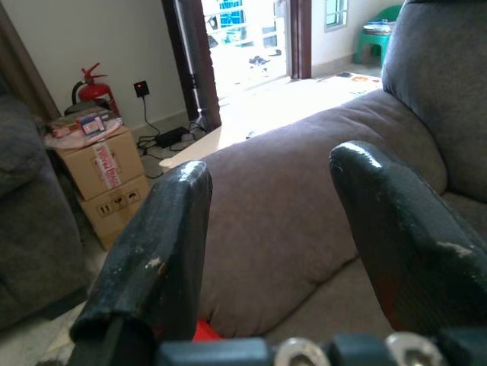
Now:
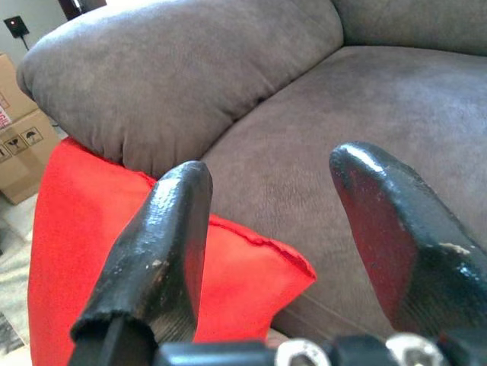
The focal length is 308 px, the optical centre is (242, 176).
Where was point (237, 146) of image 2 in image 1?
[318, 322]
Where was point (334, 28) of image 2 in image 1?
[438, 178]
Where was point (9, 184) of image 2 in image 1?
[107, 234]
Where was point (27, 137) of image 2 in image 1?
[129, 197]
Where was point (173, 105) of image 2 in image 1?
[265, 279]
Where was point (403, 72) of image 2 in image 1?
out of view
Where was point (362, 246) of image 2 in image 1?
on the gripper
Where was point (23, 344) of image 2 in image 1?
out of view
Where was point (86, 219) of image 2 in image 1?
out of view
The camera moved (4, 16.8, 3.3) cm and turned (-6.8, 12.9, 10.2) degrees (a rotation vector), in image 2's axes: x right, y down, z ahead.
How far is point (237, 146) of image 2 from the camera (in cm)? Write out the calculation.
Same point in image 1: (318, 322)
Lens distortion: small
Corrected for the turn = (318, 322) rotated by (6.8, -12.9, -10.2) degrees = (265, 267)
Shift in y = 267 - 146 = 121 px
Pixels from centre = 267 - 176 = 91 px
Depth = (focal length * move down - pixels from centre * move ahead) / shift = (308 * 16.8 - 91 * 3.3) / 121 = (5174.4 - 300.3) / 121 = 4874.1 / 121 = 40.3 cm
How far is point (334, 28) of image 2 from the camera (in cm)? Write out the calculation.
Same point in image 1: (438, 178)
Lens distortion: small
Corrected for the turn = (438, 178) rotated by (6.8, -12.9, -10.2) degrees = (348, 117)
Shift in y = 117 - 28 = 89 px
Pixels from centre = 117 - 176 = -59 px
Depth = (focal length * move down - pixels from centre * move ahead) / shift = (308 * 16.8 - (-59) * 3.3) / 89 = (5174.4 - (-194.7)) / 89 = 5369.1 / 89 = 60.3 cm
